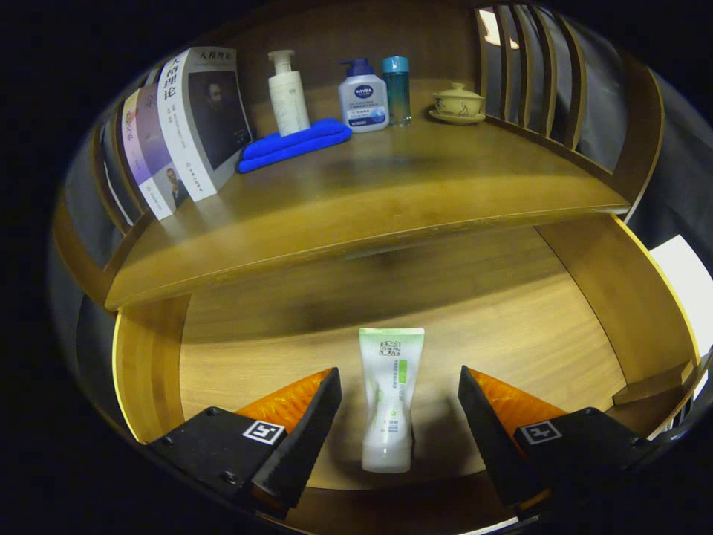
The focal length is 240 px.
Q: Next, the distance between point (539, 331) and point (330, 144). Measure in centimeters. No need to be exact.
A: Going straight from point (539, 331) to point (330, 144) covers 31 cm.
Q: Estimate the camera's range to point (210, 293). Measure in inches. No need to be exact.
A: In camera coordinates, point (210, 293) has a depth of 11 in.
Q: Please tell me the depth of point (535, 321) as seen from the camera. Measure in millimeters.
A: Measured from the camera, point (535, 321) is 171 mm away.
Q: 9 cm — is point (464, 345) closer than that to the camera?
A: Nope.
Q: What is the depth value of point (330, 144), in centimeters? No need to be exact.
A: From the viewpoint of this photo, point (330, 144) is 25 cm away.
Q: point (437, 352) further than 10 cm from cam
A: Yep.
